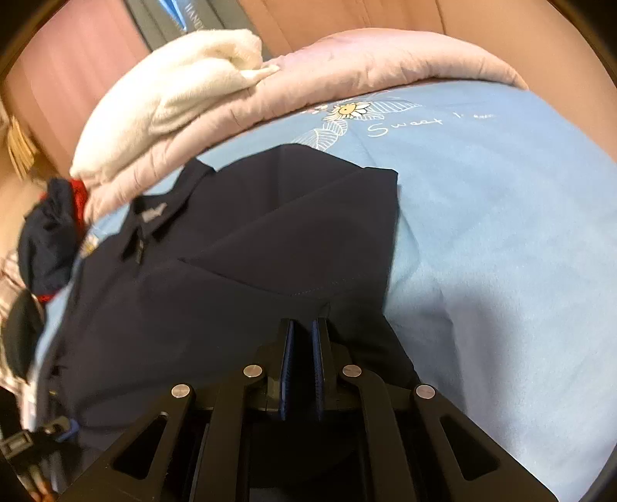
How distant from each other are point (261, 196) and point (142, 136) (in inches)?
12.86

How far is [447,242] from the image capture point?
5.27 inches

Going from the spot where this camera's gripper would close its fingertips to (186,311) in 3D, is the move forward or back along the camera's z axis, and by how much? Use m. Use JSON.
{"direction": "forward", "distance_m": 0.027}

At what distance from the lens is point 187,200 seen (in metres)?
0.24

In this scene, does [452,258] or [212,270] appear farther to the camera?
[212,270]

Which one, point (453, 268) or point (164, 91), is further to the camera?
point (164, 91)

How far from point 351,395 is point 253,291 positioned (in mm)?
96

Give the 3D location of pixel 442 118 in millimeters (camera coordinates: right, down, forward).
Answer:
(162, -175, 212)

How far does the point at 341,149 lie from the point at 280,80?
0.20 m

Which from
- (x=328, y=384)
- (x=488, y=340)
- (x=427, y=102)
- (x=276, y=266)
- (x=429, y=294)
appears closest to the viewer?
(x=328, y=384)

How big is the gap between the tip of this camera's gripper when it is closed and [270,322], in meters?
0.02

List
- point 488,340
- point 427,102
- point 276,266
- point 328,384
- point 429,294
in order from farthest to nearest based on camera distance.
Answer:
1. point 427,102
2. point 276,266
3. point 429,294
4. point 488,340
5. point 328,384

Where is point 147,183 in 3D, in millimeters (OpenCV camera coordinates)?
(-307, -156, 361)

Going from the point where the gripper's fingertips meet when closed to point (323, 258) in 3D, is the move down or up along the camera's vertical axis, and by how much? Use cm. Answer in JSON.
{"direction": "up", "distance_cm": 4.1}

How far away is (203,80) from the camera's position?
25.3 centimetres

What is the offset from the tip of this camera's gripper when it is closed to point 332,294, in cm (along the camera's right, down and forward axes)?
(1.2, -2.0, 0.2)

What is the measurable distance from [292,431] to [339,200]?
14.6 cm

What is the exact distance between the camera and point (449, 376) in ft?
0.31

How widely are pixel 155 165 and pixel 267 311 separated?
398mm

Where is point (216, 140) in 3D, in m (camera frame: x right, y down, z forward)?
(-0.152, -0.207, 0.337)

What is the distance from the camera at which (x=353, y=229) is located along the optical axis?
15.2 cm

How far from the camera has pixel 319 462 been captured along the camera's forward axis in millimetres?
86

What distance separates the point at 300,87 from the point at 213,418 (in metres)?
0.39

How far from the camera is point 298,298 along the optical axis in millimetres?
135

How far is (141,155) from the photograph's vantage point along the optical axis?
34.2 centimetres

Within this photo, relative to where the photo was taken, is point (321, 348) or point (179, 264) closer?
point (321, 348)

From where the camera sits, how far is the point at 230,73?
25.2 centimetres
